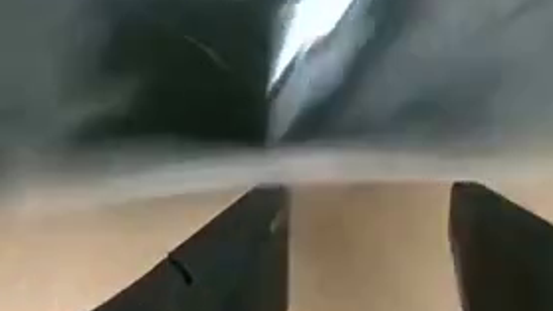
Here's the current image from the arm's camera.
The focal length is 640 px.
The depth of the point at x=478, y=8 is 5 inches.
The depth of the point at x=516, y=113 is 5 inches.
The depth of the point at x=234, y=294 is 3 inches.
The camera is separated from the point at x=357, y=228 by 5 inches.
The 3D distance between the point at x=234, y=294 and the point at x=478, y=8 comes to 3 inches.
